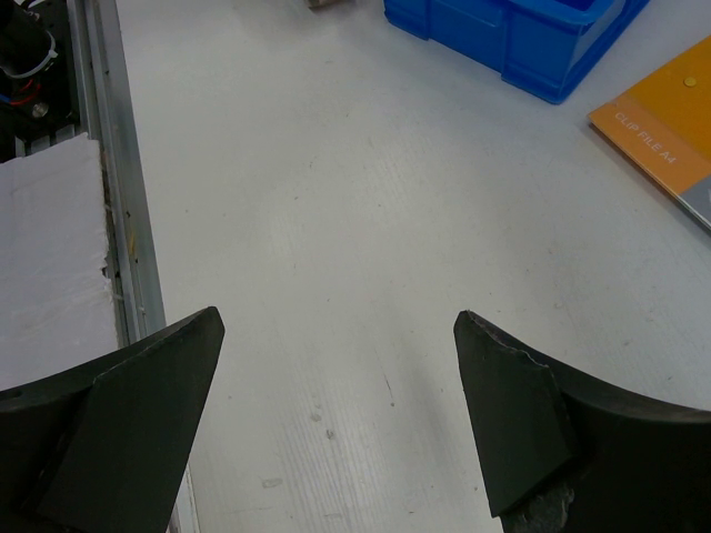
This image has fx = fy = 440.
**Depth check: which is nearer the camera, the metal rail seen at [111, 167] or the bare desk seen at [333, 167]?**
the bare desk

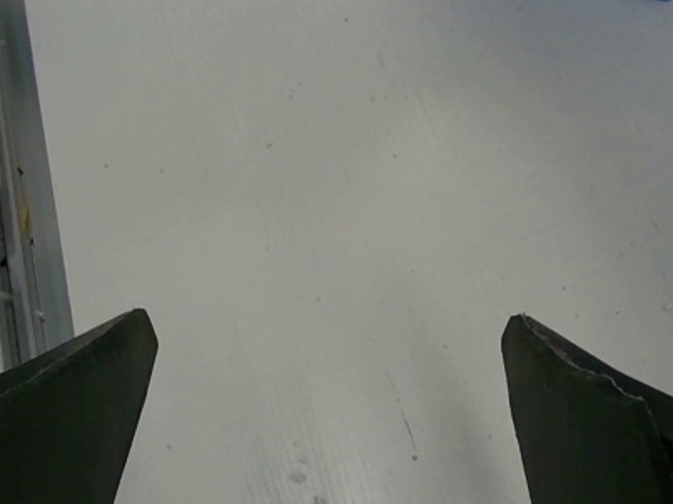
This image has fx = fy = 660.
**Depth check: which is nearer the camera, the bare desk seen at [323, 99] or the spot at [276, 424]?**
the spot at [276, 424]

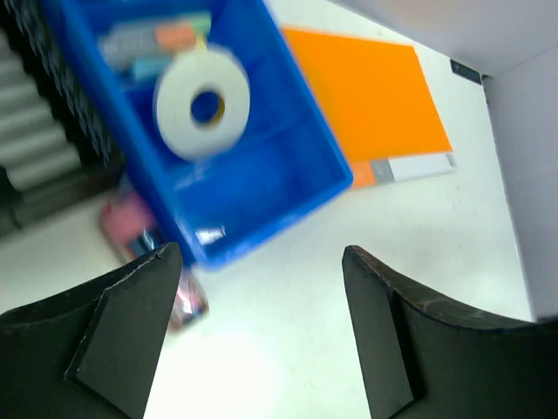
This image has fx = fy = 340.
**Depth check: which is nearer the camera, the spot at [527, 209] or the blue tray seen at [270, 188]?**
the blue tray seen at [270, 188]

